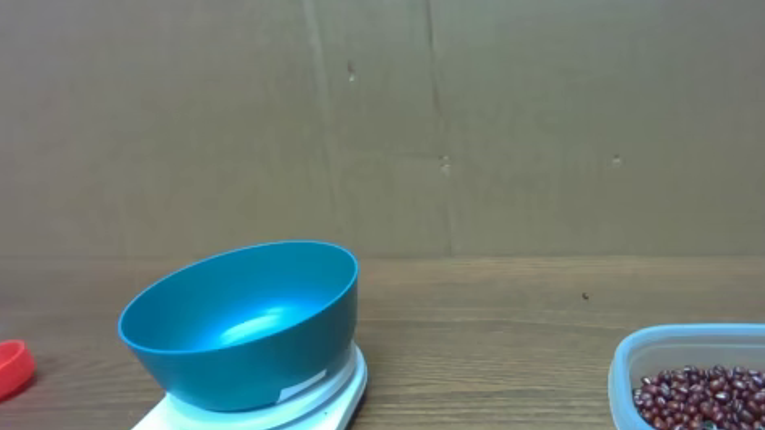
Prompt: teleop here, will the blue bowl fit between the pads at 7 inches open? Reply YES or NO.
Response: YES

